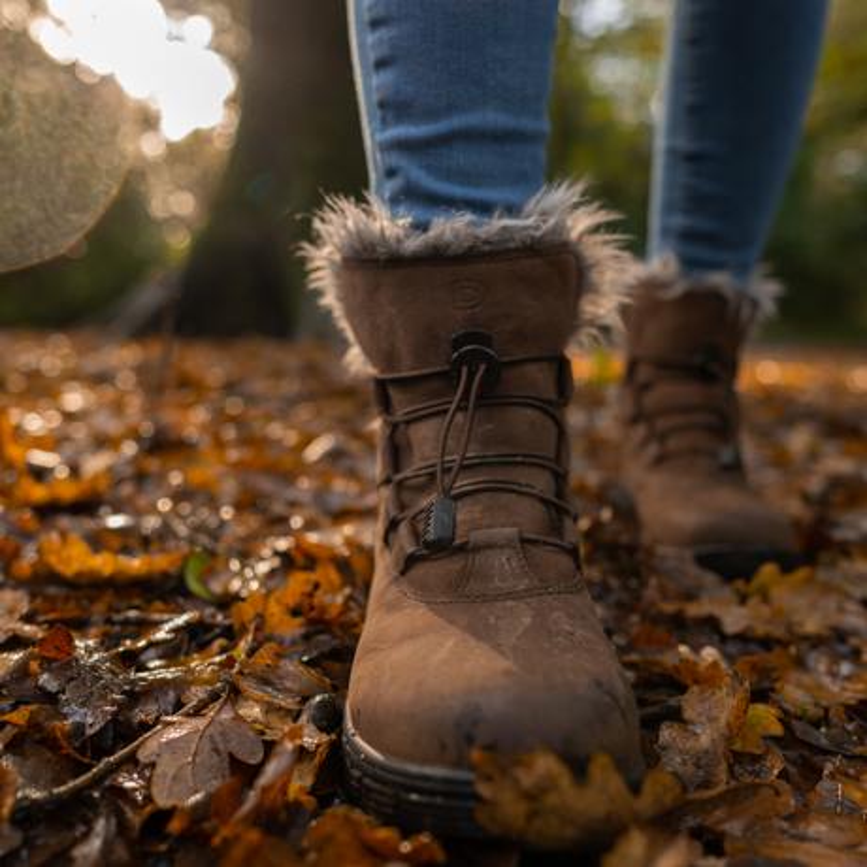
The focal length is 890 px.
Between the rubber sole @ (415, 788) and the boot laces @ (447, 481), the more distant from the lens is the boot laces.
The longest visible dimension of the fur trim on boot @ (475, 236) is 13.7 cm.
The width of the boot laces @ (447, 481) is 8.6 cm.
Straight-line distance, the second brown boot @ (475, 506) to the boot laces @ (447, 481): 1.7 cm.
